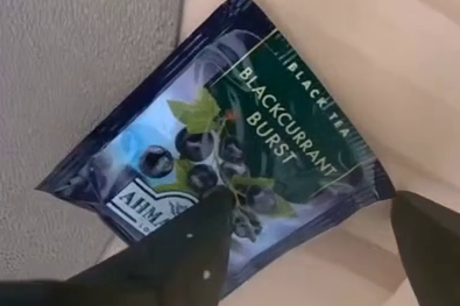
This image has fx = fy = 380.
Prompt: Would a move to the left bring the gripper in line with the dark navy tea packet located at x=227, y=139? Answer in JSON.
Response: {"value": true}

